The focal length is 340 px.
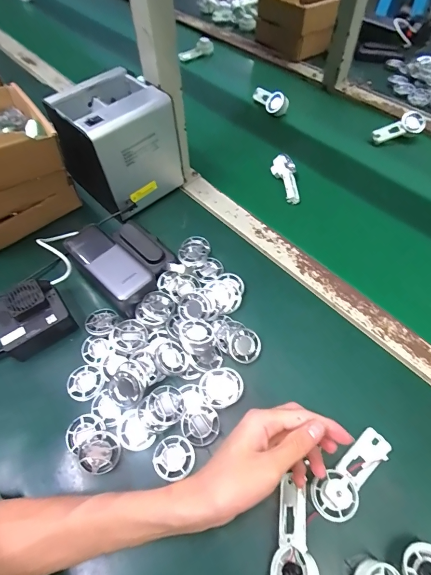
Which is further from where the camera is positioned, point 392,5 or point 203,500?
point 392,5

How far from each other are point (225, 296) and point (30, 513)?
0.277 meters

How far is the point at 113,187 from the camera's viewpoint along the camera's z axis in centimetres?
47.8

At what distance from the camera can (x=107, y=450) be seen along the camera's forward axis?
1.093 ft

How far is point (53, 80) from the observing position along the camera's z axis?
844mm

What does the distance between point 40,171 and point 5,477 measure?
362 mm

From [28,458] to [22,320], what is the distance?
152 mm

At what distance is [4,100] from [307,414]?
537mm

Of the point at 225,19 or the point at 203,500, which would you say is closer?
the point at 203,500

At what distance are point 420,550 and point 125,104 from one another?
21.50 inches

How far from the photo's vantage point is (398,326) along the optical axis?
41.4cm

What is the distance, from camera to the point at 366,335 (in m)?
0.409

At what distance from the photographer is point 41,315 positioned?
0.396m

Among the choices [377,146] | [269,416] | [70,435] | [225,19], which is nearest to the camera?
[269,416]

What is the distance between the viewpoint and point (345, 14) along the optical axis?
2.064 ft

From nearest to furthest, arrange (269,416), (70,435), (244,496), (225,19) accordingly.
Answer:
1. (244,496)
2. (269,416)
3. (70,435)
4. (225,19)

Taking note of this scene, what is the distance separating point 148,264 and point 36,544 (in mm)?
294

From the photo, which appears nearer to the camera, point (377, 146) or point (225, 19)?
point (377, 146)

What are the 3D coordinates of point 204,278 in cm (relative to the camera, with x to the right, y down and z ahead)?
(-1.4, -1.2, 45.0)

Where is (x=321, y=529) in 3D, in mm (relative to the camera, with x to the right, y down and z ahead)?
(99, 226, 317)

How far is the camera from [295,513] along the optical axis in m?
0.296

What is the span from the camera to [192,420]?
0.349m

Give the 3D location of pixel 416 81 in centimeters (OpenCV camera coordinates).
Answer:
(41.5, -42.4, 69.9)
